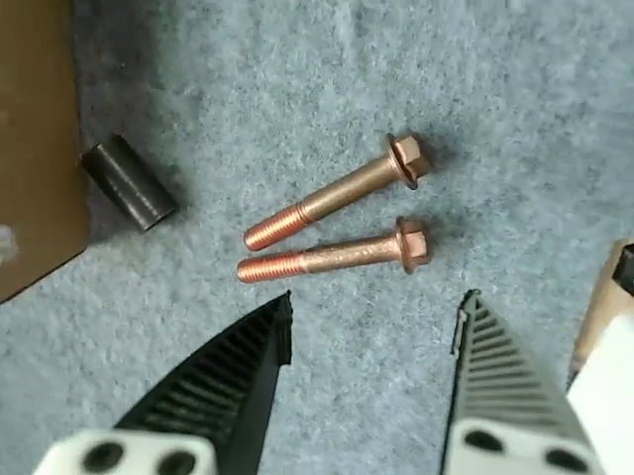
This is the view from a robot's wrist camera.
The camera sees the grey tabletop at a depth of 15.3 cm.
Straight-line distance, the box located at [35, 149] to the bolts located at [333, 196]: 10.2 cm.
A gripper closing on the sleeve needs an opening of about 1.8 cm.
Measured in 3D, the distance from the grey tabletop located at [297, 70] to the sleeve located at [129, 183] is 7.3 cm.
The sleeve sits 16.4 cm from the camera.
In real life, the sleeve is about 3.5 cm long.
